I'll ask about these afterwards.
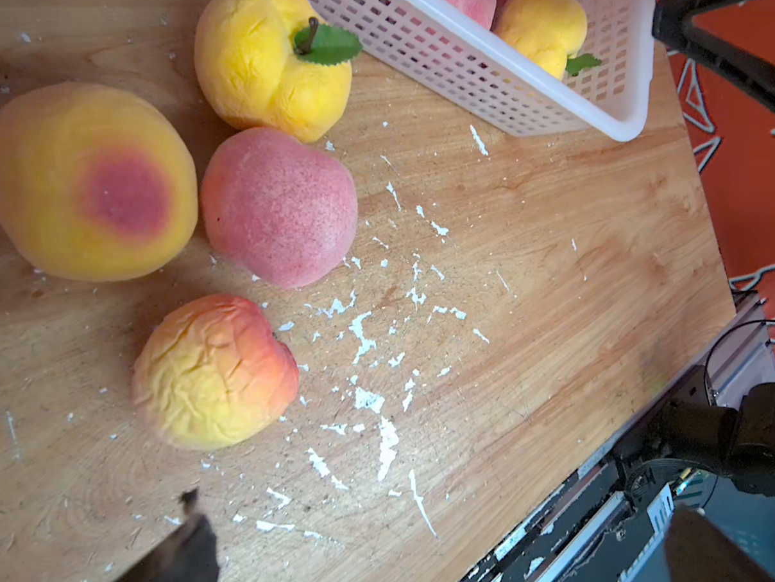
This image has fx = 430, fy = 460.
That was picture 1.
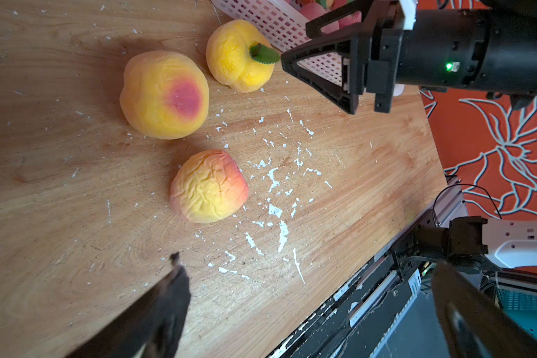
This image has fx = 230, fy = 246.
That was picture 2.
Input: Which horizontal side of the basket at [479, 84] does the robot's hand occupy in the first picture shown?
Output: left
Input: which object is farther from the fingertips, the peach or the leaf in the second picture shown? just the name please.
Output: the leaf
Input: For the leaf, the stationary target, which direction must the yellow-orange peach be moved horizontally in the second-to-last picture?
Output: right
